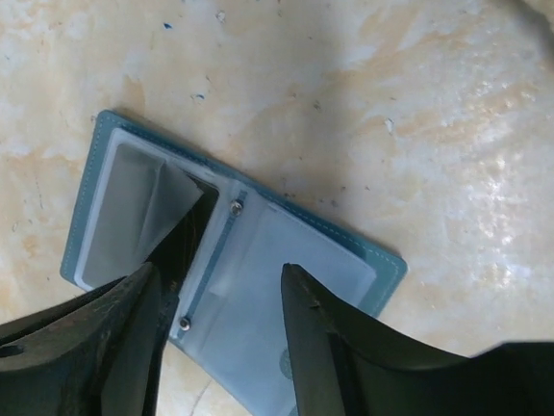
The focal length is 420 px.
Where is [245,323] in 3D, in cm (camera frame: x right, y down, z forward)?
(-1.5, 5.5, 19.8)

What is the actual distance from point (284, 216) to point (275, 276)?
2.8 centimetres

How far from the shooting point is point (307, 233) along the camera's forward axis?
7.02 inches

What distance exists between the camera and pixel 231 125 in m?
0.189

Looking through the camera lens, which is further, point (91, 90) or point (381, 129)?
point (91, 90)

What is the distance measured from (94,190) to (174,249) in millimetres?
51

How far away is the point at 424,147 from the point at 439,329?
81mm

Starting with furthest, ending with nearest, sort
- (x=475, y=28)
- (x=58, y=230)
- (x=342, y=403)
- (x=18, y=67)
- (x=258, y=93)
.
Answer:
1. (x=58, y=230)
2. (x=18, y=67)
3. (x=258, y=93)
4. (x=475, y=28)
5. (x=342, y=403)

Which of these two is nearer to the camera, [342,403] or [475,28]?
[342,403]

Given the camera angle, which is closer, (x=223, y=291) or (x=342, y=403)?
(x=342, y=403)

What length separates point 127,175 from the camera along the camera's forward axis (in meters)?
0.196

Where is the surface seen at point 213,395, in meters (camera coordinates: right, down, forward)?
(-0.036, 0.105, 0.229)

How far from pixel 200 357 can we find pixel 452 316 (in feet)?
0.400

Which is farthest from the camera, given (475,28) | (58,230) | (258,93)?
(58,230)

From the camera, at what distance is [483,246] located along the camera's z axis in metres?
0.179

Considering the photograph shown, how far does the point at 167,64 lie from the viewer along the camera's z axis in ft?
0.616

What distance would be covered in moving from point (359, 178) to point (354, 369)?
120mm

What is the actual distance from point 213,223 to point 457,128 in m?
0.110

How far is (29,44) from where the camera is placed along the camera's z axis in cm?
20.0

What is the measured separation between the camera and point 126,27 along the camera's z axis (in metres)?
0.187

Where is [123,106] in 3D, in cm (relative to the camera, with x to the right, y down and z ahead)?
(-7.5, -5.0, 19.7)

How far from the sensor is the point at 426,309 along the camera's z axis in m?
0.191

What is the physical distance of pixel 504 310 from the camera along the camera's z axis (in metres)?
0.184
